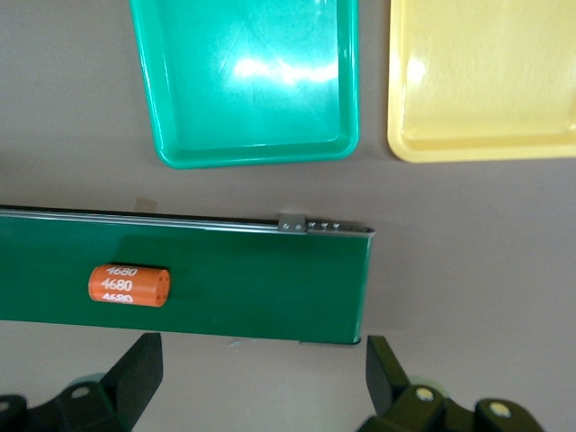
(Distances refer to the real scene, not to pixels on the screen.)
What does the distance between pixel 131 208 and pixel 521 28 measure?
1.748 ft

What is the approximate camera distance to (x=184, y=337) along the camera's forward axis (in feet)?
1.794

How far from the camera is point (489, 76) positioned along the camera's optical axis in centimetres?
40.9

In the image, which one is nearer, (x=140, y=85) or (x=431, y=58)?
(x=431, y=58)

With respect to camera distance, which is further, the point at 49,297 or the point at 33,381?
the point at 33,381

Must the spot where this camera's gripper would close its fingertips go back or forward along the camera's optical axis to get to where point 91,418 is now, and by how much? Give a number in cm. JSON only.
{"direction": "back", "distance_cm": 6.9}

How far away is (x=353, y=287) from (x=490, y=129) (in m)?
0.260

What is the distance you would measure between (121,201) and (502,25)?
20.60 inches

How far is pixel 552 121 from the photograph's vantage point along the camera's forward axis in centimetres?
42.1

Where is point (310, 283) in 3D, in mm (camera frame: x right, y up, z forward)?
(25, -81, 433)

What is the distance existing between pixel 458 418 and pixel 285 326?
0.364 meters

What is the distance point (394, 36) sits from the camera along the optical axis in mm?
380

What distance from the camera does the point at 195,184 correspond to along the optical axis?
0.470 m

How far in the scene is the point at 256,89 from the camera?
0.428 m

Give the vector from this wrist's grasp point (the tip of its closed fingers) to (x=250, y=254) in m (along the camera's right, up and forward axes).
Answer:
(-0.037, 0.015, 0.259)

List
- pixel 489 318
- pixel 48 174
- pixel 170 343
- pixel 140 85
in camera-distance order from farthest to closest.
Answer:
pixel 170 343
pixel 489 318
pixel 48 174
pixel 140 85

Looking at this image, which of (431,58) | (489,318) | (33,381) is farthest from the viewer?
(33,381)

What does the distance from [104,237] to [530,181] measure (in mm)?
542

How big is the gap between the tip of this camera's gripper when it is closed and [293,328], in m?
0.300

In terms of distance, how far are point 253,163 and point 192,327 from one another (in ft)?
0.748

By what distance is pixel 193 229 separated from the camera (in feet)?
1.368

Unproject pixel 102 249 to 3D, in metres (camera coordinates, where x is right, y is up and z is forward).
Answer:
(-0.234, -0.040, 0.430)

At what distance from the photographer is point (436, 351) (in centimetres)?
53.2

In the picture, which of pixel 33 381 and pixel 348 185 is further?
pixel 33 381

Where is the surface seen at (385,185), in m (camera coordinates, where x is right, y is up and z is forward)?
(0.125, 0.041, 0.457)

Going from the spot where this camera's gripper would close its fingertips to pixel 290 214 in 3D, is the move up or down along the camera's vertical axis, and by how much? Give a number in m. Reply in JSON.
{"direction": "up", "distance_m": 0.064}

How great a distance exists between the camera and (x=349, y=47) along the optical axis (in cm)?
39.1
